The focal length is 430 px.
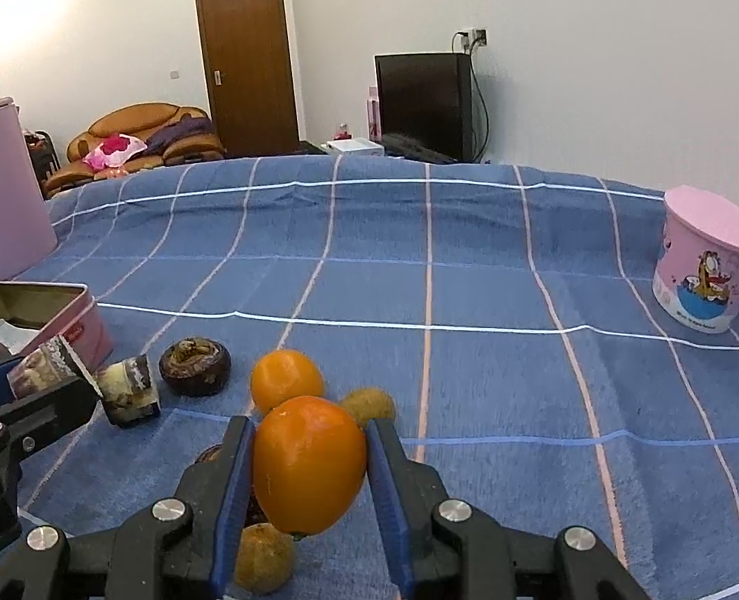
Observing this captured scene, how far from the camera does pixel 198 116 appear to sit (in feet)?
11.089

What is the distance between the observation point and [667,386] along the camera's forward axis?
0.696ft

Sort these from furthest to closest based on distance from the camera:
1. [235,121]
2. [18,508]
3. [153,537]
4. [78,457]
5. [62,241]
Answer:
[235,121] > [62,241] > [78,457] > [18,508] > [153,537]

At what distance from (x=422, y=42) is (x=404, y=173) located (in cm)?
181.5

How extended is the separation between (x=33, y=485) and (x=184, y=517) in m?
0.164

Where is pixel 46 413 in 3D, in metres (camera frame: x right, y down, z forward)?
(-0.104, 0.037, 0.106)

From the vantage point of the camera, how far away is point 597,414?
0.192 metres

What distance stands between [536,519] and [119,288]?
0.353 m

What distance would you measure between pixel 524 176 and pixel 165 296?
337 millimetres

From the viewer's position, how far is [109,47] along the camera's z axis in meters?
3.009

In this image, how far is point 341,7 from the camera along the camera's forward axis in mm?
2514

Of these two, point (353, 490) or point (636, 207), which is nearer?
point (353, 490)

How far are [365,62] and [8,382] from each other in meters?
2.799

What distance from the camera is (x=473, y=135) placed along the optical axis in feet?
5.200

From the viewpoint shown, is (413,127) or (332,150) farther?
(332,150)

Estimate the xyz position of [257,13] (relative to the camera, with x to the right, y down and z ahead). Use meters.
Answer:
(-1.002, -2.889, 3.456)

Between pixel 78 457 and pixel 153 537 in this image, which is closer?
pixel 153 537

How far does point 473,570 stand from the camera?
6.0cm

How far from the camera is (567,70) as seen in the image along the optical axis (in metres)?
1.079

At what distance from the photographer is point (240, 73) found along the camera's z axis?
369.4 centimetres

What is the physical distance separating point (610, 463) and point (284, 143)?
14.816 feet

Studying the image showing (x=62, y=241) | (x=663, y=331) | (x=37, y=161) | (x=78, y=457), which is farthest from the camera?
(x=37, y=161)

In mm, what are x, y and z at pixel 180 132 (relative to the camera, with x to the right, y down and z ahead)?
(-1521, -1420, 3088)
